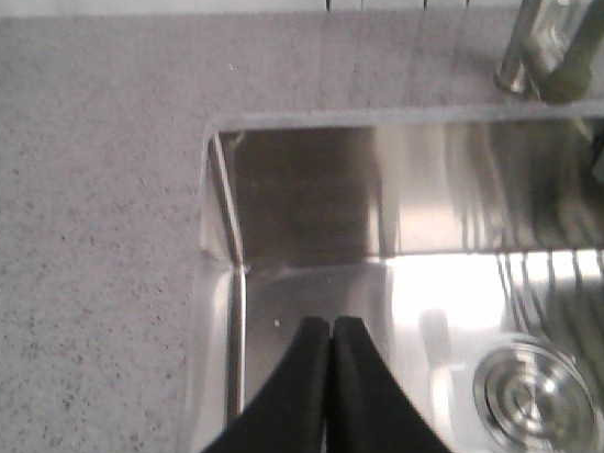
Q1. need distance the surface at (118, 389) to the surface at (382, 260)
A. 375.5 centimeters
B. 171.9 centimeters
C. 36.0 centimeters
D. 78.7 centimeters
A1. C. 36.0 centimeters

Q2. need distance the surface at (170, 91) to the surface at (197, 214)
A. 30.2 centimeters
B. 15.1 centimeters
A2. B. 15.1 centimeters

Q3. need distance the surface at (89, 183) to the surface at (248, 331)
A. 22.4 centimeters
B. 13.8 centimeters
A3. A. 22.4 centimeters

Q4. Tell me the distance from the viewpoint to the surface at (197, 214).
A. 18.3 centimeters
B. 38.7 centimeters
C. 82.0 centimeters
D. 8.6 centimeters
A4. B. 38.7 centimeters

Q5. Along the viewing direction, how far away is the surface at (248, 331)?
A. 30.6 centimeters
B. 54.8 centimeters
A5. B. 54.8 centimeters

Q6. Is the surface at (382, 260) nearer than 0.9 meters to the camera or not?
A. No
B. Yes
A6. B. Yes

